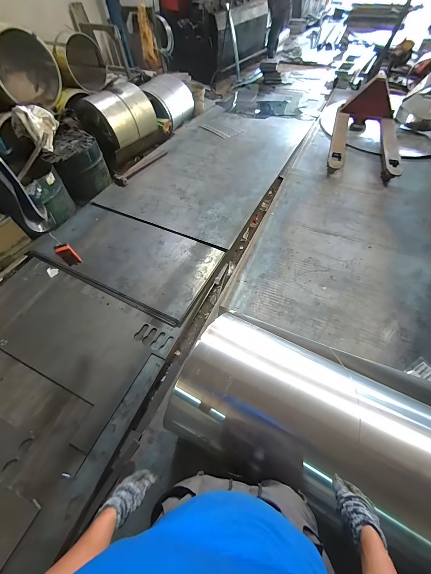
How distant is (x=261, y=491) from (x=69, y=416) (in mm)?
1129

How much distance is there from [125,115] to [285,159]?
62.07 inches

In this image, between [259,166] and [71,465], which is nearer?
[71,465]

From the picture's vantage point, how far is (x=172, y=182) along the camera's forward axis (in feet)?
7.235

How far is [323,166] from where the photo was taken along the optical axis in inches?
93.50

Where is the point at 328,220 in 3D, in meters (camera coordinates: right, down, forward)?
(0.933, -0.554, 2.022)

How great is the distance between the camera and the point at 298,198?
2.181 metres

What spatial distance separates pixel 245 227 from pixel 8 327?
177.8cm

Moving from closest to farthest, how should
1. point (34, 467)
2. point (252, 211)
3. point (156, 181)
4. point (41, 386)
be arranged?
point (34, 467) < point (41, 386) < point (252, 211) < point (156, 181)

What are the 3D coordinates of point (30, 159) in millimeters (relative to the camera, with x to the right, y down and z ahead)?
(-1537, -1058, 2023)

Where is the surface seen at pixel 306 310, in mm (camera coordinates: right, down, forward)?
(602, 155, 1612)

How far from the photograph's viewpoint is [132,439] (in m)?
1.259

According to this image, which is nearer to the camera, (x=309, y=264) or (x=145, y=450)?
(x=145, y=450)

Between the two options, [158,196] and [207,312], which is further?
[158,196]

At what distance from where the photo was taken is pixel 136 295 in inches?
65.72

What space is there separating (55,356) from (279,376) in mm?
1343

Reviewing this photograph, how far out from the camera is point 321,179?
7.507ft

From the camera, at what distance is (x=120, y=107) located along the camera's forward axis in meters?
2.277

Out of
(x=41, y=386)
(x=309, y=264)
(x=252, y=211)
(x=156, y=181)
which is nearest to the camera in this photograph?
(x=41, y=386)

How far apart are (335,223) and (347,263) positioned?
0.405 metres

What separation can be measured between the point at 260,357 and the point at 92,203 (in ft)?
6.522

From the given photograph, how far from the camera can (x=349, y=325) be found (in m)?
1.530

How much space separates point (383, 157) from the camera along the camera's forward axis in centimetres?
215.0
